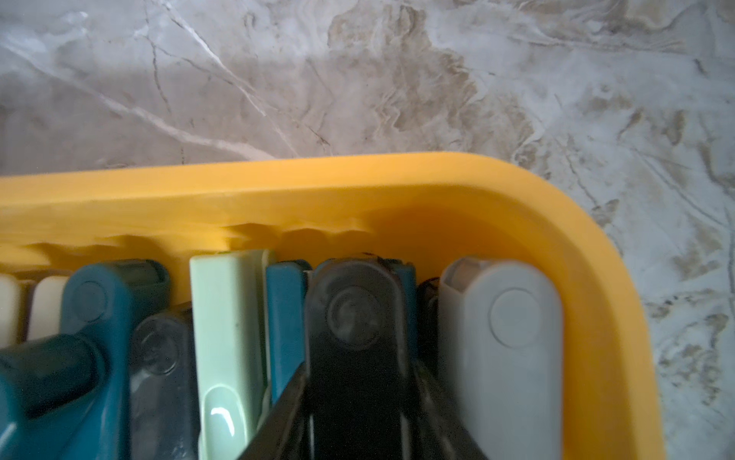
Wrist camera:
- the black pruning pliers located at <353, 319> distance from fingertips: 3.7 cm
